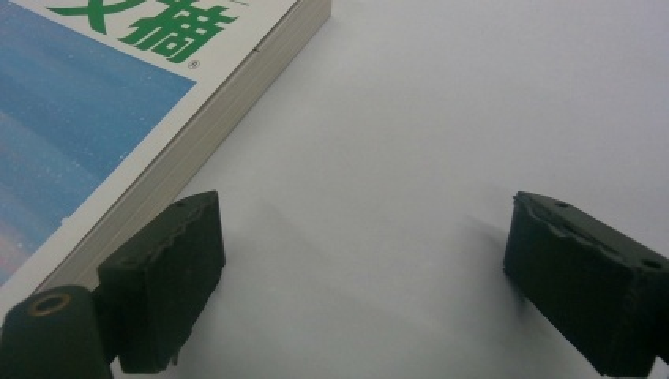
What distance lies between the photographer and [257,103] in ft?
0.422

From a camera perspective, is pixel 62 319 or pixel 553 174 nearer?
pixel 62 319

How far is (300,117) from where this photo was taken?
12.5 cm

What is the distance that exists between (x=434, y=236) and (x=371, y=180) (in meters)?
0.026

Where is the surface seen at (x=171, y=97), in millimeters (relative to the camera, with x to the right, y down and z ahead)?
(-50, -28, 104)

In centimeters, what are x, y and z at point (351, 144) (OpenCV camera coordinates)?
(0.6, -1.5, 12.0)

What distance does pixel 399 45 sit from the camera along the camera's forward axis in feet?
0.468

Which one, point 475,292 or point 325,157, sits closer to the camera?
point 475,292

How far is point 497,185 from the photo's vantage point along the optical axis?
0.111 m

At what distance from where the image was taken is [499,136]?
12.0 centimetres

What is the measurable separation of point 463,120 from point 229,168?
0.084 m

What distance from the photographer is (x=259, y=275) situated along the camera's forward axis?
9.9cm

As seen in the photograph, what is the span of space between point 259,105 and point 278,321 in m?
0.077

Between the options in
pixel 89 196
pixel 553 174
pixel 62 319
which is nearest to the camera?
pixel 62 319

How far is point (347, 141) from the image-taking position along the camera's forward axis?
0.120 meters

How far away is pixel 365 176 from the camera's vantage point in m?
0.114

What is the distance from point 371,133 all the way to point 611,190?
8.0 centimetres
